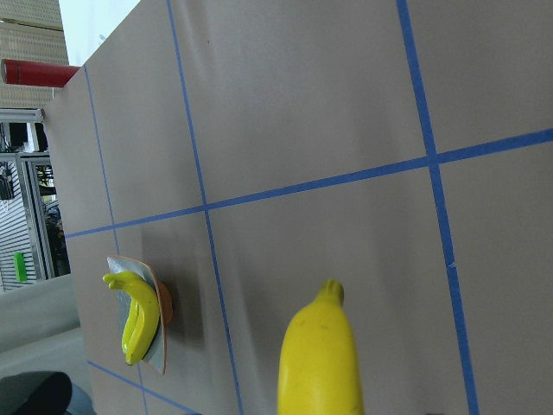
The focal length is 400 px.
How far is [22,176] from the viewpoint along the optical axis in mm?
1720

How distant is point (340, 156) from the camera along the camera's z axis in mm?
468

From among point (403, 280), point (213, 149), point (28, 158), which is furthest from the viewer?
point (28, 158)

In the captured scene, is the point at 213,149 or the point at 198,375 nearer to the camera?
the point at 213,149

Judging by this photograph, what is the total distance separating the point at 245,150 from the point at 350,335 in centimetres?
44.4

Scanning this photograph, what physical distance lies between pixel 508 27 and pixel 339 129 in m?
0.189

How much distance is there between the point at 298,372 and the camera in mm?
159

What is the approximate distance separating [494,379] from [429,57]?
31.1 cm

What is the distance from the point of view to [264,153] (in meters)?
0.558

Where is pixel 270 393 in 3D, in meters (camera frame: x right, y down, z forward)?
(-0.011, 0.290, 0.616)

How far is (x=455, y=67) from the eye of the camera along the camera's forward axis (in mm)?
364

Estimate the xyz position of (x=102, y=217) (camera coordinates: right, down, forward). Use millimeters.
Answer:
(-444, 29, 1014)

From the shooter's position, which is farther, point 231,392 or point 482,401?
point 231,392

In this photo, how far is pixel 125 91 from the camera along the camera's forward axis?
2.717ft

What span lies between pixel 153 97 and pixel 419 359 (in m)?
0.625

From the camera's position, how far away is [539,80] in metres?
0.319

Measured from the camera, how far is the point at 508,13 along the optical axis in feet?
1.076

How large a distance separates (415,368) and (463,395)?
52 mm

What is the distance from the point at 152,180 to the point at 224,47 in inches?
12.86

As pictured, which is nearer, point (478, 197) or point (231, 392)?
point (478, 197)

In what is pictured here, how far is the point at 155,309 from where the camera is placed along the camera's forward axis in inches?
29.36

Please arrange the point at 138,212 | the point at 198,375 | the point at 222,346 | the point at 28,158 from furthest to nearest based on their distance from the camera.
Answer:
1. the point at 28,158
2. the point at 138,212
3. the point at 198,375
4. the point at 222,346

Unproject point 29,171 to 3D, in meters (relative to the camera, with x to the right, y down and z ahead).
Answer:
(-1.081, -0.152, 1.741)
